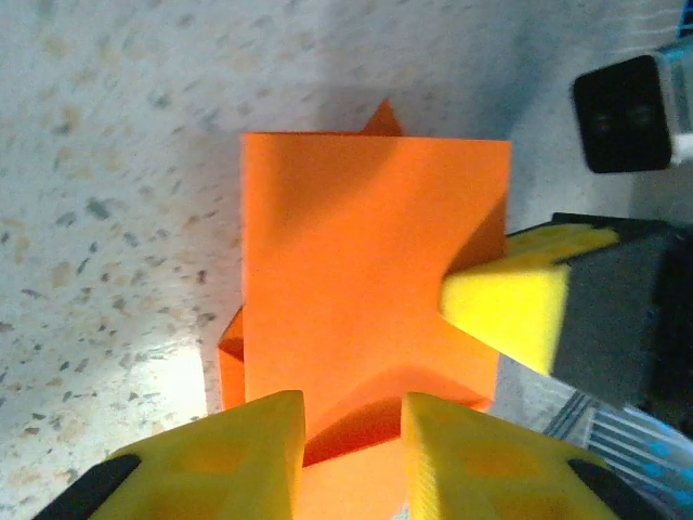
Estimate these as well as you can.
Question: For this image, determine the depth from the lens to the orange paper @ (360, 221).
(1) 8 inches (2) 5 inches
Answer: 2

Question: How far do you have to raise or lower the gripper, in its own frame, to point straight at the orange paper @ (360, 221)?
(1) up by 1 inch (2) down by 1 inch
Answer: 1

